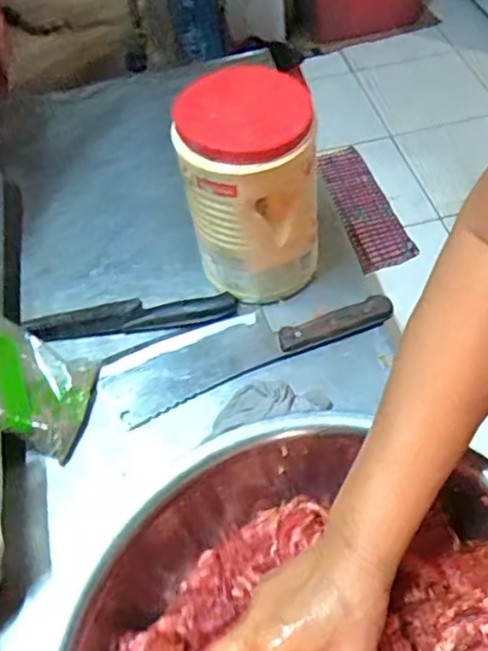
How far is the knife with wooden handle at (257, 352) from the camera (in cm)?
67.7
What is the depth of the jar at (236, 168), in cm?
64.4
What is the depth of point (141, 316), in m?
0.689
